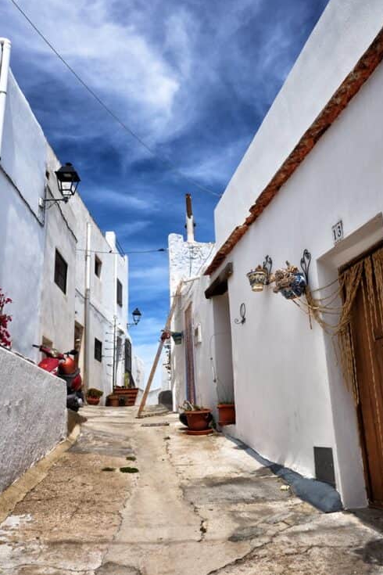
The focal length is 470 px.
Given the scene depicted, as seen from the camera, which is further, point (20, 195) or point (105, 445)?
point (20, 195)

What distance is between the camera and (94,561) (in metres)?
3.02

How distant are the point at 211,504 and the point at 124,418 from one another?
6820 mm

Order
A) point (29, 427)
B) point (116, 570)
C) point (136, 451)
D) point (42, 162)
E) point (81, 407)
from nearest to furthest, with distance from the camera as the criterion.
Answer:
point (116, 570), point (29, 427), point (136, 451), point (42, 162), point (81, 407)

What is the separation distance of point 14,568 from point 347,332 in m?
3.05

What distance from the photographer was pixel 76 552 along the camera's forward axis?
3.13 metres

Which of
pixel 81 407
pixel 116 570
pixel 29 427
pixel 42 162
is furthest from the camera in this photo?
pixel 81 407

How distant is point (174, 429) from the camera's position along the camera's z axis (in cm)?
873

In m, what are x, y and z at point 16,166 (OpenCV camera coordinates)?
(-2.96, -2.04, 7.94)

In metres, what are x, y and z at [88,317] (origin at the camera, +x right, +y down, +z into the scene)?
(-3.30, 0.95, 15.14)

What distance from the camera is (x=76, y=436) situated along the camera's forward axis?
7.02m

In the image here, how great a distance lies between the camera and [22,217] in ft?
27.1

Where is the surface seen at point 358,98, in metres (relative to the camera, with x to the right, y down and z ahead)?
(1.32, -1.50, 3.74)

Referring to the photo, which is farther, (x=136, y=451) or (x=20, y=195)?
(x=20, y=195)

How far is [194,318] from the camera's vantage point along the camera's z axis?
35.8 feet

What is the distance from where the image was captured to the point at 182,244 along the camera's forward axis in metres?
14.9

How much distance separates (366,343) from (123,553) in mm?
2460

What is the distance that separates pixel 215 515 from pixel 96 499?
1.09 meters

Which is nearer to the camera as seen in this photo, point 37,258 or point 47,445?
point 47,445

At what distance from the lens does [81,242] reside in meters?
15.3

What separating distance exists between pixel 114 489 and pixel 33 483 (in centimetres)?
76

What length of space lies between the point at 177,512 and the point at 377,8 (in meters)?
4.49

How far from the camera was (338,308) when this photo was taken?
4.26 meters
